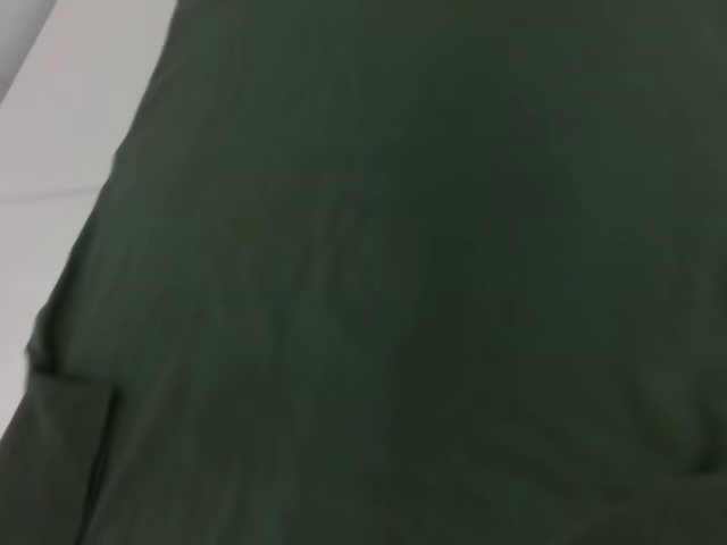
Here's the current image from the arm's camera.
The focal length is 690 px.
The spot at pixel (521,359) is at a depth of 333 millimetres.
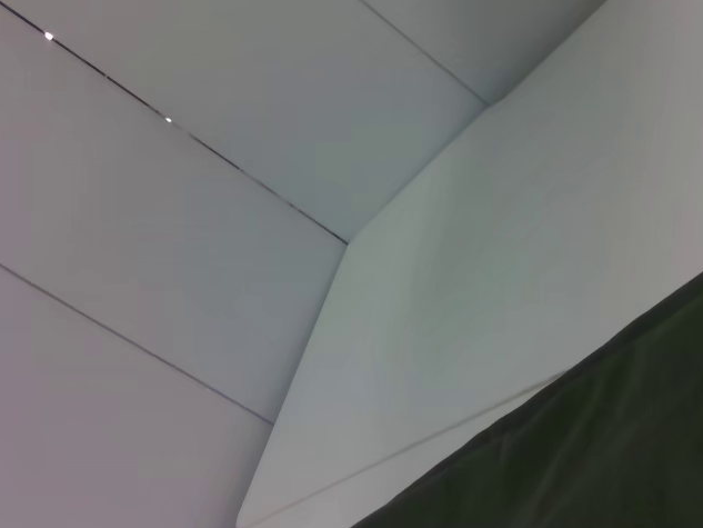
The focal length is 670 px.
The spot at pixel (395,29) is at a depth of 973 millimetres.
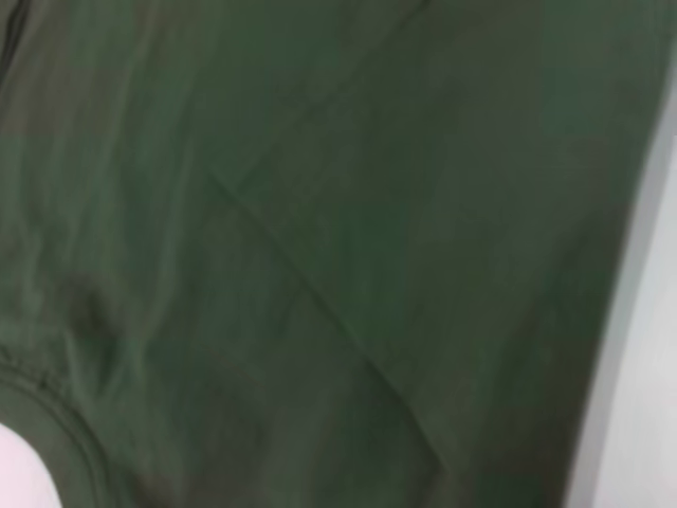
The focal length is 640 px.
The spot at pixel (198,71) is at a depth of 316 millimetres.
